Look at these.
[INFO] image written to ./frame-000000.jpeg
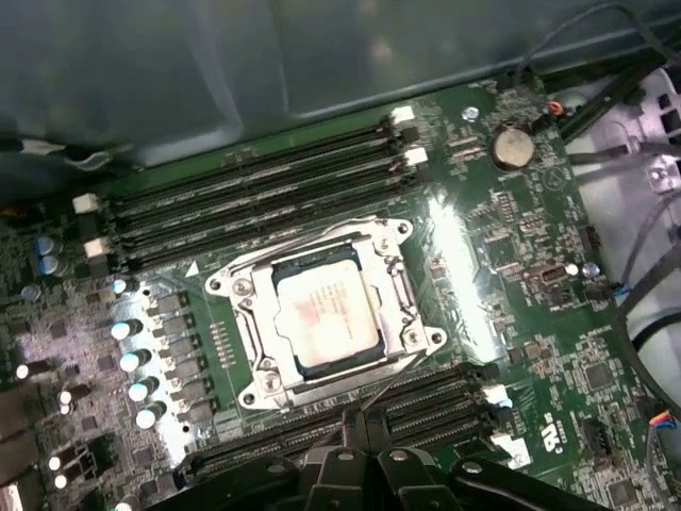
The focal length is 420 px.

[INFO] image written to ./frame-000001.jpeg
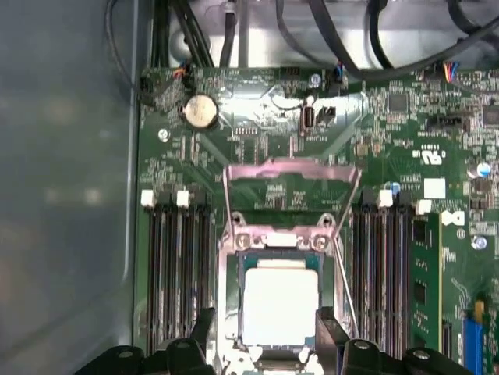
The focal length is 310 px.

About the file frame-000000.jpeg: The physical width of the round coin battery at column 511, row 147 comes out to 22 mm.
